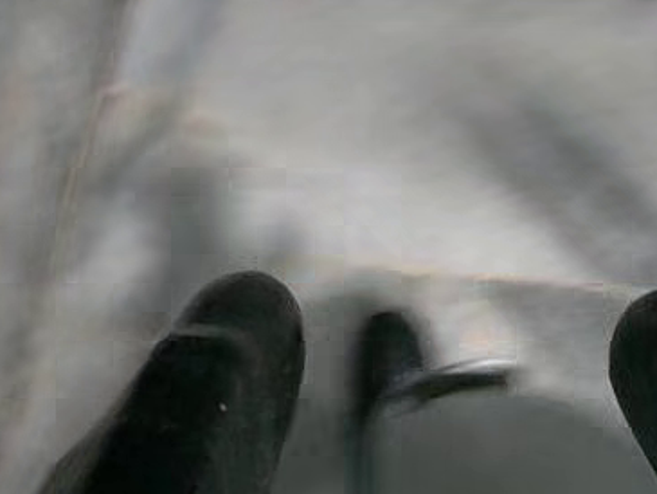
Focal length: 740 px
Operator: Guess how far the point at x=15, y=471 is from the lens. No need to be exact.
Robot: 622mm
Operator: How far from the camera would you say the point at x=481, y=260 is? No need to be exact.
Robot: 615mm
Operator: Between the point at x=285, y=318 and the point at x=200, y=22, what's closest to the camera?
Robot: The point at x=285, y=318
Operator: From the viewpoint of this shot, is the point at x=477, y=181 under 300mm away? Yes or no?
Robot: No
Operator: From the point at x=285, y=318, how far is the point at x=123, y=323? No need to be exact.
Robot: 556mm
